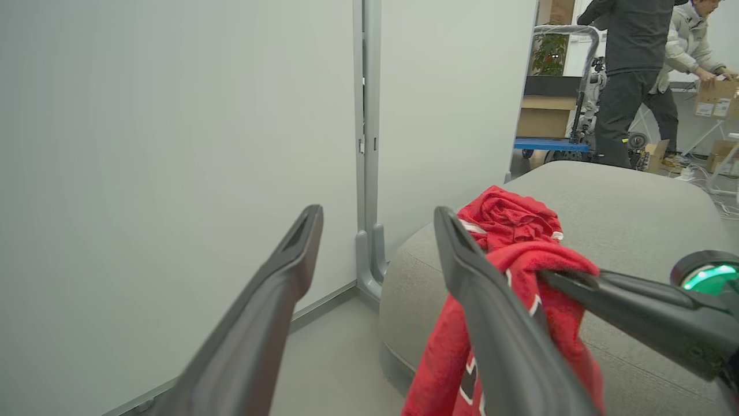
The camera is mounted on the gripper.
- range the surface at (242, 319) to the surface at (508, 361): 0.060 m
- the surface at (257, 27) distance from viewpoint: 0.476 m
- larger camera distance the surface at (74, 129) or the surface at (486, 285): the surface at (74, 129)
